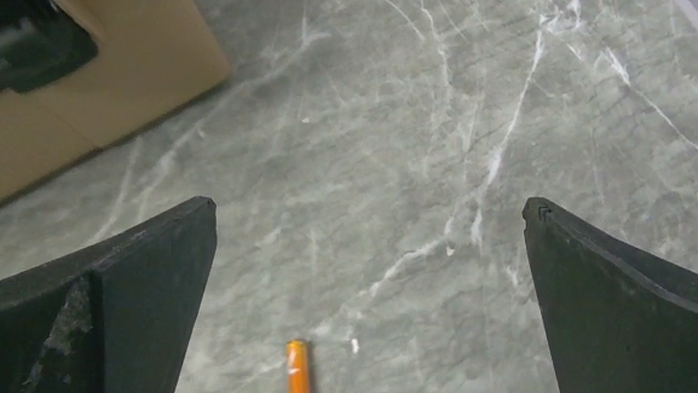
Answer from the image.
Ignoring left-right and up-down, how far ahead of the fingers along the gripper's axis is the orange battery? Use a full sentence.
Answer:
The fingertips would come level with the orange battery after a forward move of 1.2 centimetres.
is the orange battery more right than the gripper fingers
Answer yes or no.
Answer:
No
